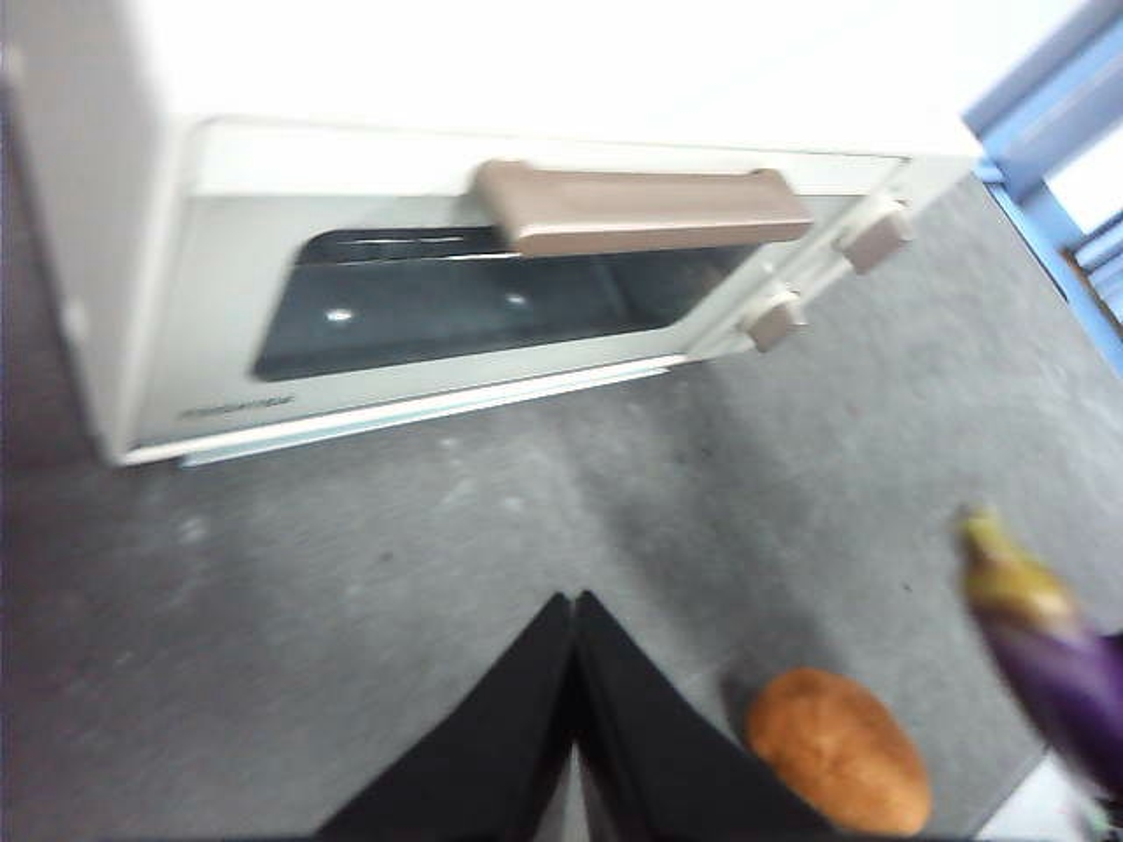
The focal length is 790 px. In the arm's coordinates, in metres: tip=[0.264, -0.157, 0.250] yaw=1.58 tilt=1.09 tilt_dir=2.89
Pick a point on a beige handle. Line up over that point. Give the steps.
Beige handle: at (551, 211)
Spot straight below the gripper: below the picture
Gap right in the picture ~ 0.003 m
Gap up in the picture ~ 0.132 m
Picture right, in the arm's axes = (cos(yaw), sin(yaw)) = (cos(1.58), sin(1.58)) = (-0.009, 1.000)
Picture up, in the arm's axes = (-sin(yaw), cos(yaw)) = (-1.000, -0.009)
Move = gap right * picture right + gap up * picture up = 0.003 * (-0.009, 1.000) + 0.132 * (-1.000, -0.009) = (-0.132, 0.002) m
Target = tip + move = (0.264, -0.157) + (-0.132, 0.002) = (0.132, -0.155) m
Distance to move = sqrt((-0.132)**2 + 0.002**2) = 0.132 m
Lined up to begin with (within 0.02 m)? 0.132 >= 0.02, so no
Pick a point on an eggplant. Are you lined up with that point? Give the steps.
Eggplant: at (1062, 667)
Spot straight below the gripper: below the picture
Gap right in the picture ~ 0.205 m
Gap up in the picture ~ 0.047 m
Picture right, in the arm's axes = (cos(yaw), sin(yaw)) = (cos(1.58), sin(1.58)) = (-0.009, 1.000)
Picture up, in the arm's axes = (-sin(yaw), cos(yaw)) = (-1.000, -0.009)
Move = gap right * picture right + gap up * picture up = 0.205 * (-0.009, 1.000) + 0.047 * (-1.000, -0.009) = (-0.049, 0.205) m
Target = tip + move = (0.264, -0.157) + (-0.049, 0.205) = (0.215, 0.048) m
Distance to move = sqrt((-0.049)**2 + 0.205**2) = 0.211 m
Lined up (within 0.02 m)? 0.211 >= 0.02, so no
